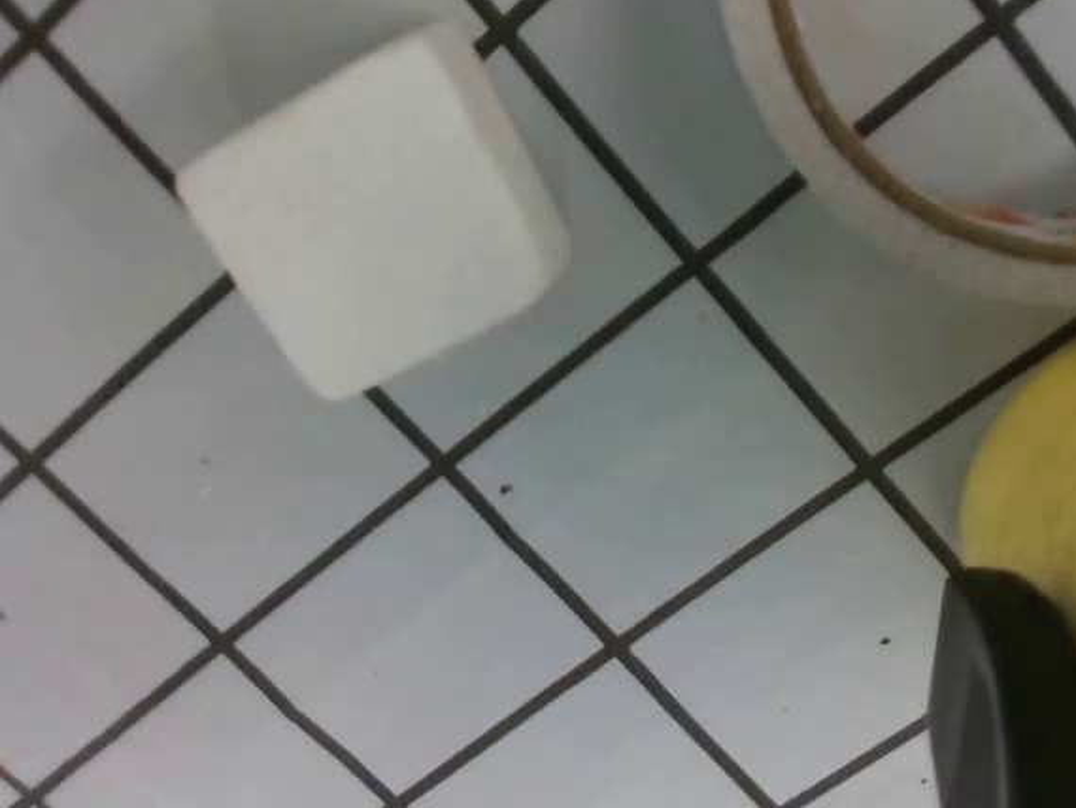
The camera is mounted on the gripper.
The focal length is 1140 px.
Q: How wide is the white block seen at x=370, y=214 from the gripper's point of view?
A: 3.7 centimeters
